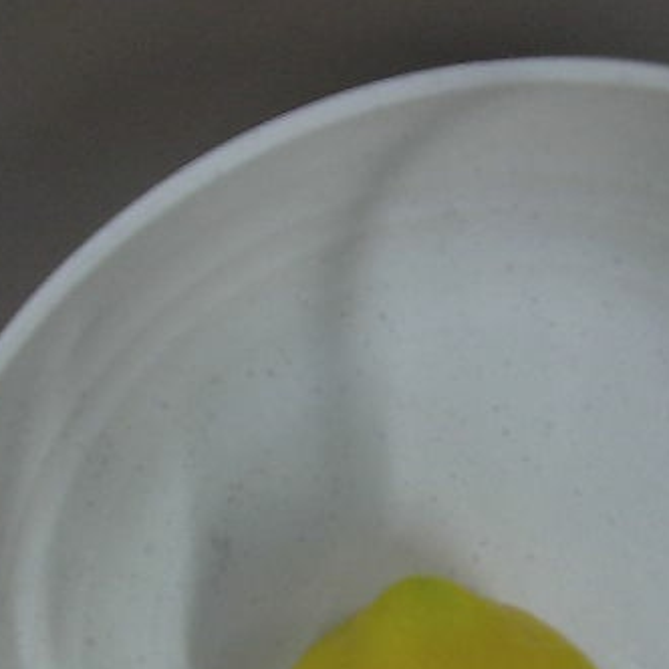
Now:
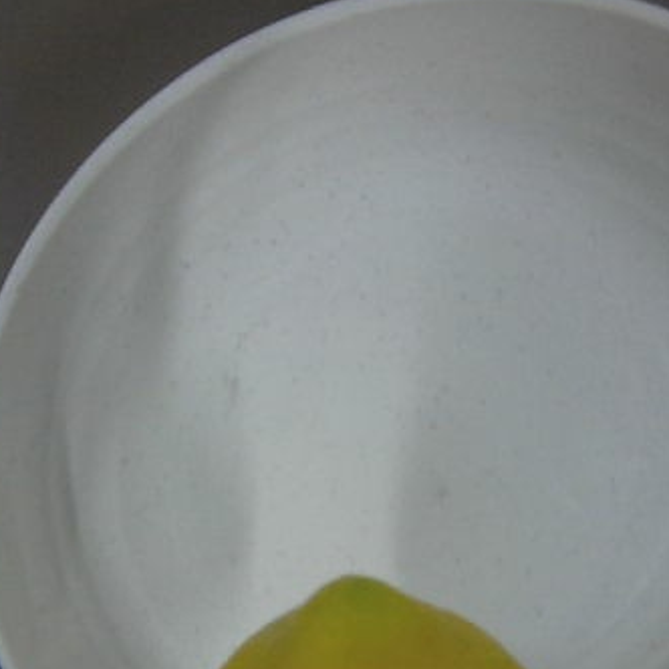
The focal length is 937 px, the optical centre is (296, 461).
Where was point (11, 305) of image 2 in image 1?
out of view
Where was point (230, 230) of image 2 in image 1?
[219, 362]
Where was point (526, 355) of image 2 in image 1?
[582, 500]
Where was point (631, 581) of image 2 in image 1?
out of view
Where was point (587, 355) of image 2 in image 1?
[655, 498]
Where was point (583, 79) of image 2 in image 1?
[655, 175]
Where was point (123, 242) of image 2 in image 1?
[84, 385]
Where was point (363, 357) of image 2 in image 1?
[384, 508]
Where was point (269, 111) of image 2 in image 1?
[266, 221]
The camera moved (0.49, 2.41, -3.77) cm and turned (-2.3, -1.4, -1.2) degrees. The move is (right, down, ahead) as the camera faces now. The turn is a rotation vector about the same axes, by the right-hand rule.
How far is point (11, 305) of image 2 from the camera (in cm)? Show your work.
Match in image 1: out of view, so can't triangulate
Estimated depth ≈ 16.8 cm
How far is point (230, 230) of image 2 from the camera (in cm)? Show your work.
Match in image 1: (219, 362)
Lens distortion: small
Without the rotation = (219, 362) rotated by (2.3, 1.4, 1.2) degrees = (244, 323)
Shift in y = 323 - 230 = 93 px
Pixels from centre = 323 - 461 = -138 px
Depth = (focal length × move down - pixels from centre × move ahead) / shift = (937 × 2.41 - (-138) × (-3.77)) / 93 = (2258.17 - 520.26) / 93 = 1737.91 / 93 = 18.7 cm
